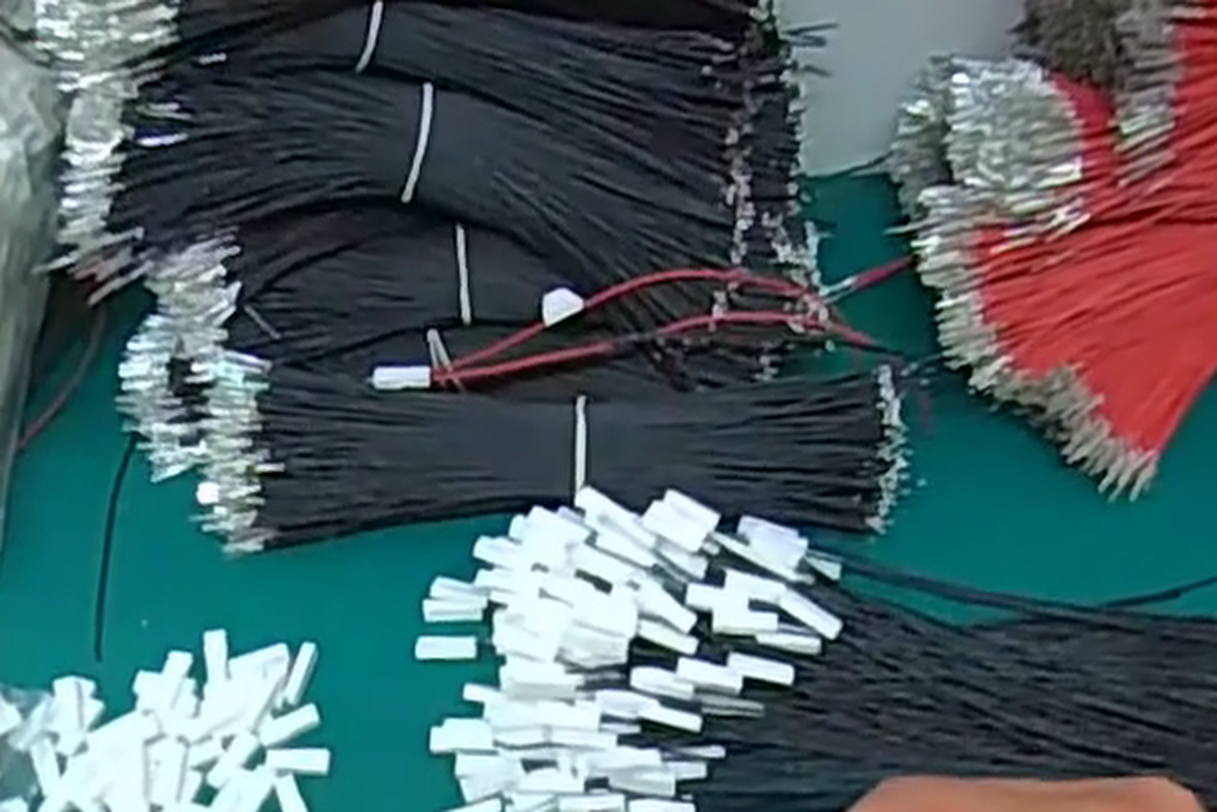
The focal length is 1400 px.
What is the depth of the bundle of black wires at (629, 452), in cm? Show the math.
Edges: (211, 456), (902, 452)
Real size ~ 23.2 cm
Apparent size = sqrt((902 - 211)**2 + (456 - 452)**2) = 691 px
Distance = focal length * real size / apparent size = 1400 * 23.2 / 691 = 47.0 cm
